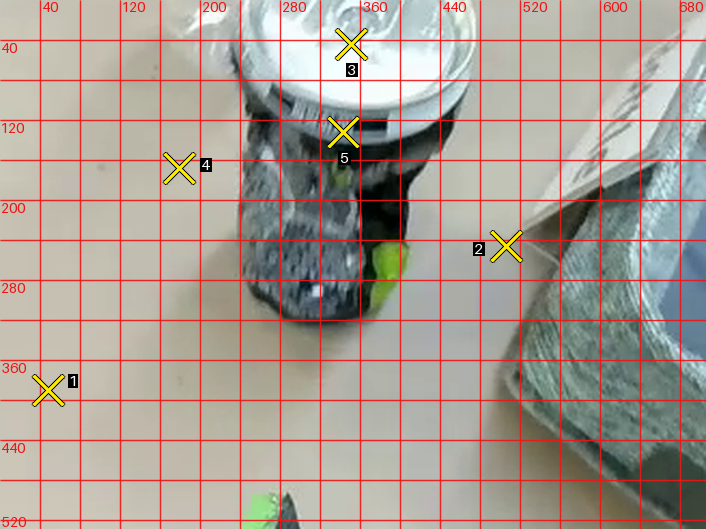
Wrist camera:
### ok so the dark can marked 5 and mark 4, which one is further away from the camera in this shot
mark 4

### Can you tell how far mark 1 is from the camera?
approx. 0.253 metres

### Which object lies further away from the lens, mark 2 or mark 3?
mark 2

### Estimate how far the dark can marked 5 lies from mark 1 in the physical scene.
approx. 0.152 metres

